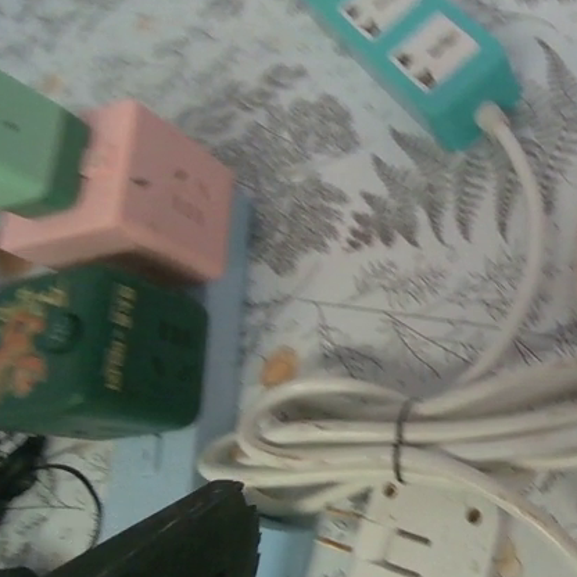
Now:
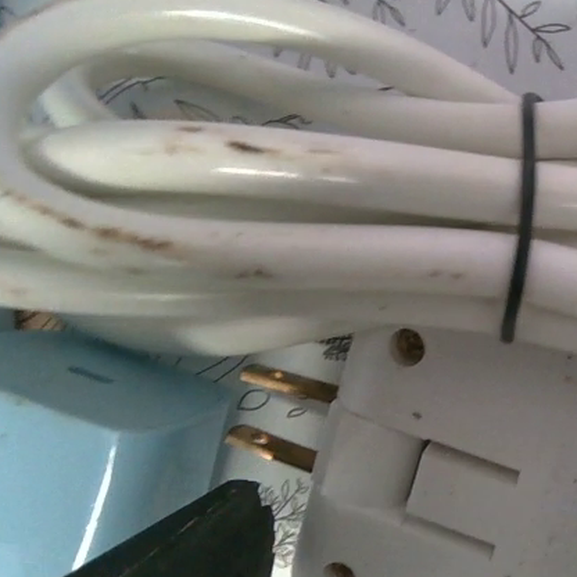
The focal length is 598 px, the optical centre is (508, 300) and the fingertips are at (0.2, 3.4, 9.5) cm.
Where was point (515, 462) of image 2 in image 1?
[429, 536]
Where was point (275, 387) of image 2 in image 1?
[337, 515]
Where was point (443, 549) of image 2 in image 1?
out of view
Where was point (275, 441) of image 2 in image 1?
[333, 542]
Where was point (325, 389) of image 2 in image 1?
[356, 514]
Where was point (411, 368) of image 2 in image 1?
[391, 499]
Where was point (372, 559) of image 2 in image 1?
out of view
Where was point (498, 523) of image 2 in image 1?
[422, 564]
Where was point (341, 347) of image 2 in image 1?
[363, 494]
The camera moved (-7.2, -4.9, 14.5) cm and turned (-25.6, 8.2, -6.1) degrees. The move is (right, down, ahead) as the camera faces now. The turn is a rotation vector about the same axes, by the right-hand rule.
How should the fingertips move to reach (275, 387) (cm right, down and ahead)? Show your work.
Same point in image 1: (337, 515)
Lens distortion: small
Without the rotation = (337, 515) rotated by (25.6, -8.2, 6.1) degrees = (242, 219)
Parallax in y = 219 - 387 = -168 px
Pixels from centre = 219 - 300 = -81 px
Depth = (focal length * move down - pixels from centre * move ahead) / parallax = (598 * (-4.9) - (-81) * 14.5) / (-168) = (-2930.2 - (-1174.5)) / (-168) = -1755.7 / (-168) = 10.5 cm
Right of the camera = (x - centre x) * depth / focal length = (275 - 508) * 10.5 / 598 = -4.1 cm
Down from the camera = (y - centre y) * depth / focal length = (387 - 300) * 10.5 / 598 = 1.5 cm
Offset = (right, down, depth) - fingertips = (-4.1, 1.5, 10.5) - (0.2, 3.4, 9.5) = (-4.3, -1.9, 1.0) cm
If I closed now, would that point be between the fingertips? no
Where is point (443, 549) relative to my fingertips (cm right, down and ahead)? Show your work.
Same point in image 1: out of view, so can't triangulate
Depth: about 9.0 cm
Right of the camera = (x - centre x) * depth / focal length = (443 - 508) * 9.0 / 598 = -1.0 cm
Down from the camera = (y - centre y) * depth / focal length = (549 - 300) * 9.0 / 598 = 3.7 cm
Offset = (right, down, depth) - fingertips = (-1.0, 3.7, 9.0) - (0.2, 3.4, 9.5) = (-1.2, 0.3, -0.5) cm
If I closed now, would that point be between the fingertips? yes
